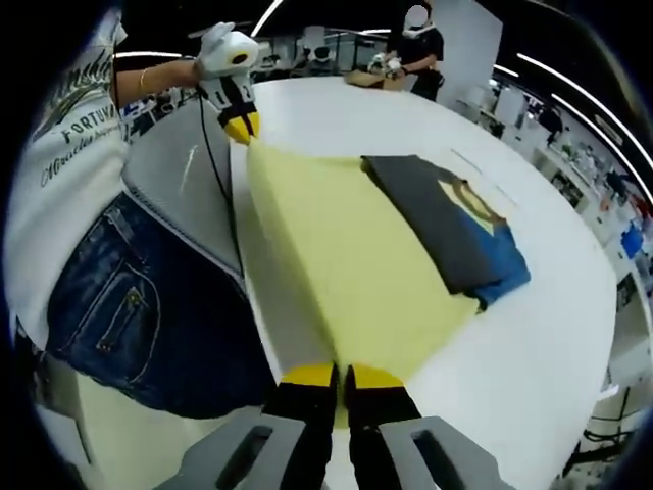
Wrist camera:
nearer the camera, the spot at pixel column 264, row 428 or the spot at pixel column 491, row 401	spot at pixel column 264, row 428
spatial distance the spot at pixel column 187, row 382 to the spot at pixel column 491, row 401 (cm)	33.4
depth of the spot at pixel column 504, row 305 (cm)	22.2
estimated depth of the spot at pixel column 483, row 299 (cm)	21.4
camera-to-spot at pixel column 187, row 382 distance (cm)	17.0
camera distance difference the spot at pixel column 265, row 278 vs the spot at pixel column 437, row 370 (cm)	5.1
